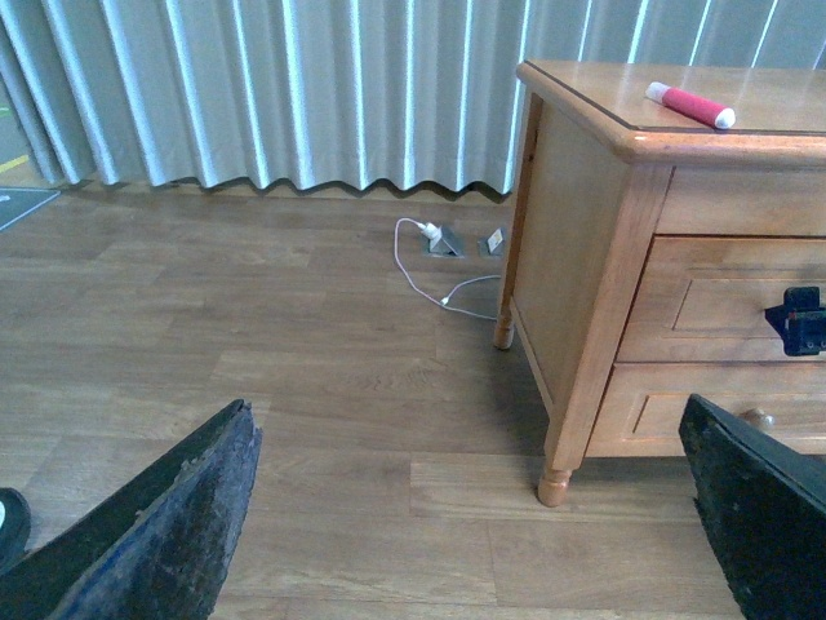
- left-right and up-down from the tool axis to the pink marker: 22.8 cm to the right and 0.5 cm up
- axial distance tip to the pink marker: 37.3 cm
